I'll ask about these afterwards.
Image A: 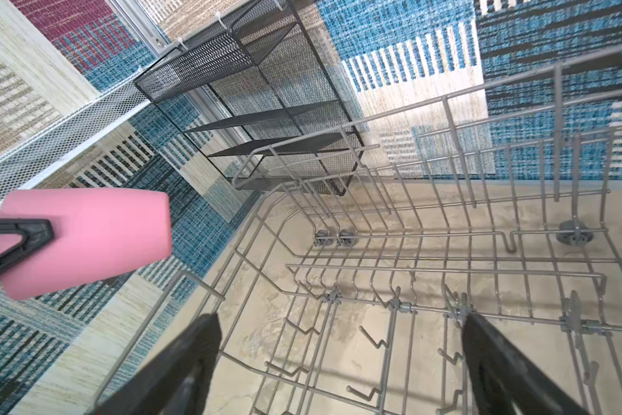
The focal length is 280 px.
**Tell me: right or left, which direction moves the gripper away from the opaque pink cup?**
right

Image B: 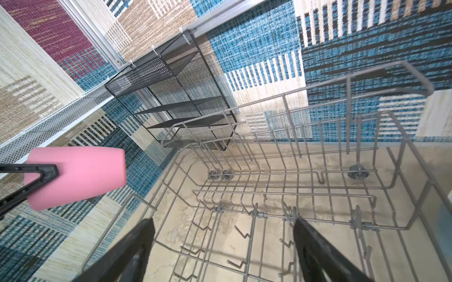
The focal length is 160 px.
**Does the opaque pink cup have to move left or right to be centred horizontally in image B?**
right

